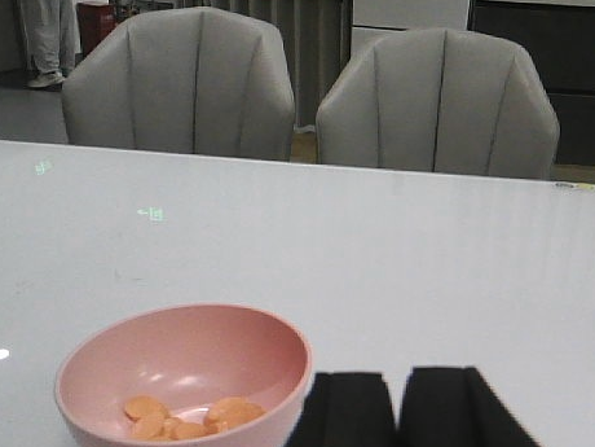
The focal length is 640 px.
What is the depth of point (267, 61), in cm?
131.7
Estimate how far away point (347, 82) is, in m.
1.264
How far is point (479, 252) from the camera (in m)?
0.663
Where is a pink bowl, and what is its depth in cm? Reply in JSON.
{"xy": [188, 355], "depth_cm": 40.4}
